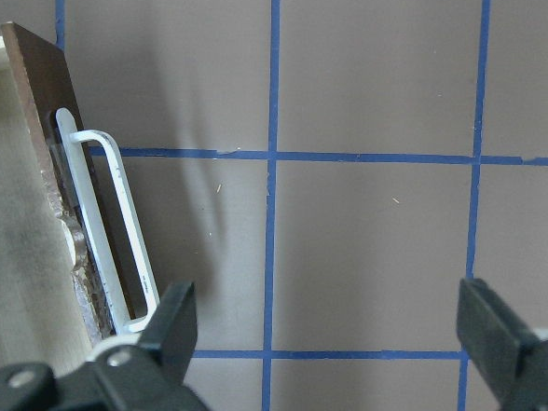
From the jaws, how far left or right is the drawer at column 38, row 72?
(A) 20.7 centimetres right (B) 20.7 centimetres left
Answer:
B
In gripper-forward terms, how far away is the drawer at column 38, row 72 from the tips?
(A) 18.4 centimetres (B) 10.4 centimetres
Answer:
A
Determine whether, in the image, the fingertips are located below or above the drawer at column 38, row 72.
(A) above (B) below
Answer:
B
